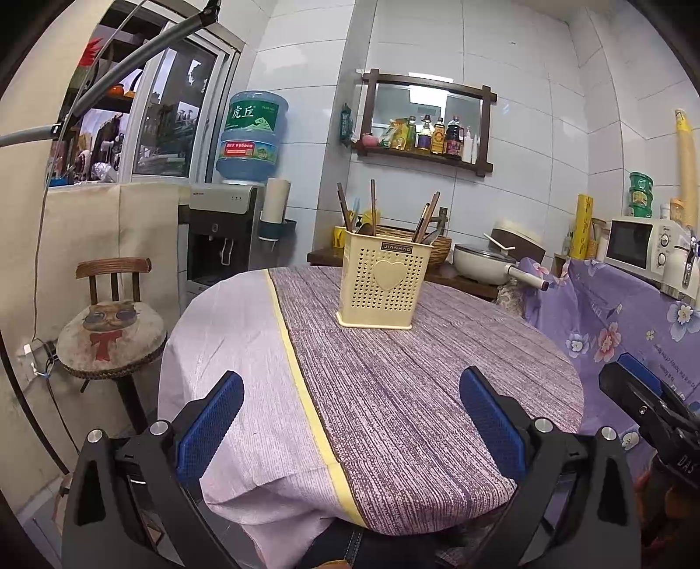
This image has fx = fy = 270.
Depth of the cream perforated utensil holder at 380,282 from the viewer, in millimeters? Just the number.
431
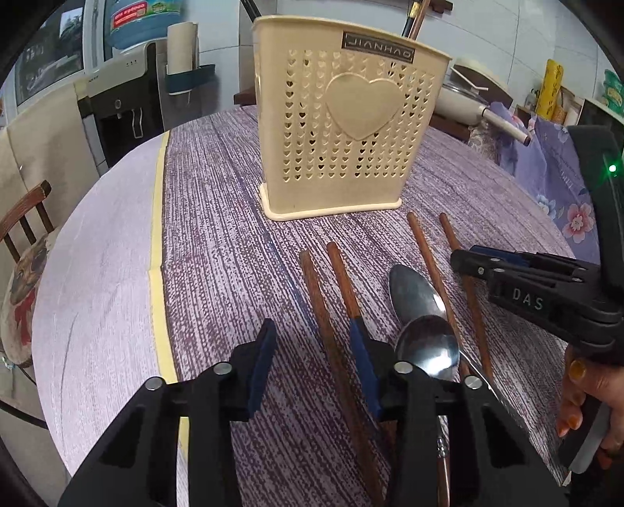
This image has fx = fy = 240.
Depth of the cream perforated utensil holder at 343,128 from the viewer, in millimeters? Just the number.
143
